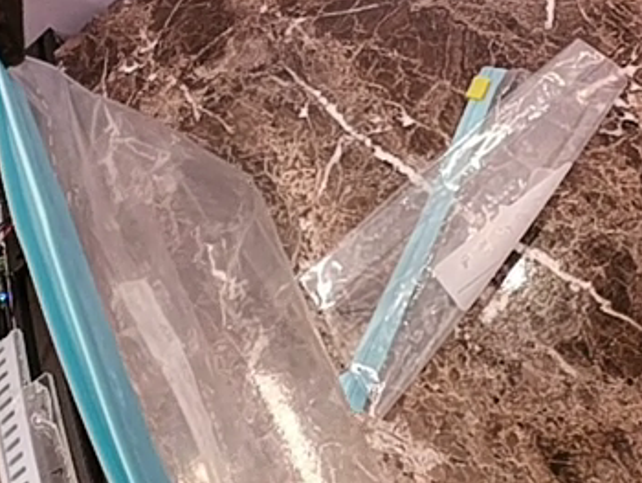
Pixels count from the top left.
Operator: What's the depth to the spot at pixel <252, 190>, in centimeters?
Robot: I'd say 38 cm.
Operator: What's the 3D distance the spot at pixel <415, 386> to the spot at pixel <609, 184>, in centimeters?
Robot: Around 13 cm, point to point.
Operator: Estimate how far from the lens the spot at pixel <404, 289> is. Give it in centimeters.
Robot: 30 cm, roughly.
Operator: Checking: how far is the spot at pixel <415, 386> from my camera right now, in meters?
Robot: Estimated at 0.28 m.
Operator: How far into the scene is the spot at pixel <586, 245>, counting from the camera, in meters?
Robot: I'd say 0.27 m.
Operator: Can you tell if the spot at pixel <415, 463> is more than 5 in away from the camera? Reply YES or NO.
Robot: YES
